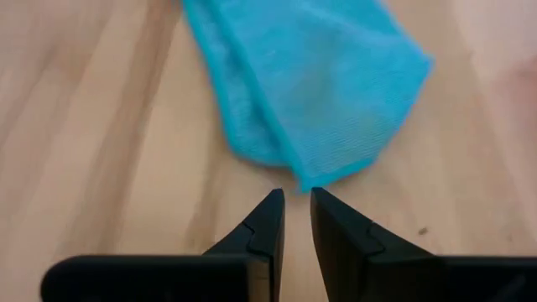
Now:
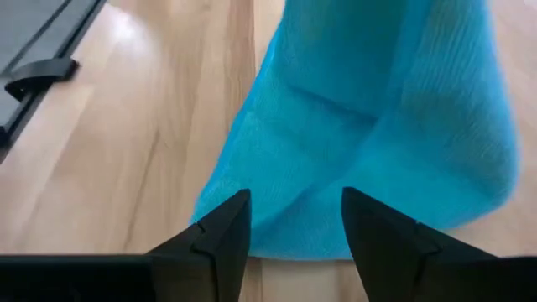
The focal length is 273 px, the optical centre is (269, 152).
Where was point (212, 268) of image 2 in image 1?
on the gripper
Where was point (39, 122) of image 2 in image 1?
out of view
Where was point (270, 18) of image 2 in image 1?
out of view
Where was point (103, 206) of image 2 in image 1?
out of view
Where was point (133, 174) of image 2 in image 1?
[13, 90]
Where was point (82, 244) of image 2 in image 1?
out of view
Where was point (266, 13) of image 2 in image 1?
out of view
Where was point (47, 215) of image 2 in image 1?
out of view
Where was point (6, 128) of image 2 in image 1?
out of view
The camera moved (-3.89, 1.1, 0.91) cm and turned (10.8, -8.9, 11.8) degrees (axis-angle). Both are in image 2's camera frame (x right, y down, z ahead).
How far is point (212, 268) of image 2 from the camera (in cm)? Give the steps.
In image 1: it moves with the camera, so can't triangulate
Depth by eye ≈ 5.8 cm
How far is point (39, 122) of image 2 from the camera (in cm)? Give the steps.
In image 1: out of view, so can't triangulate
Depth by eye ≈ 21.4 cm
